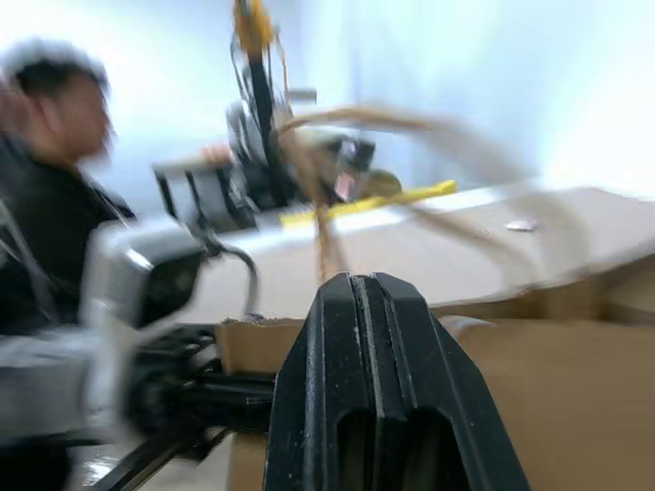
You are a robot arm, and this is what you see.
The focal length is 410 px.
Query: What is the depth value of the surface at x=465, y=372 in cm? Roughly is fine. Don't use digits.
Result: Six centimetres
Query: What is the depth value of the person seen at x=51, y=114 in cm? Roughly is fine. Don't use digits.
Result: Eighty-four centimetres
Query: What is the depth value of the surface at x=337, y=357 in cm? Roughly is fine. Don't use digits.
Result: Six centimetres
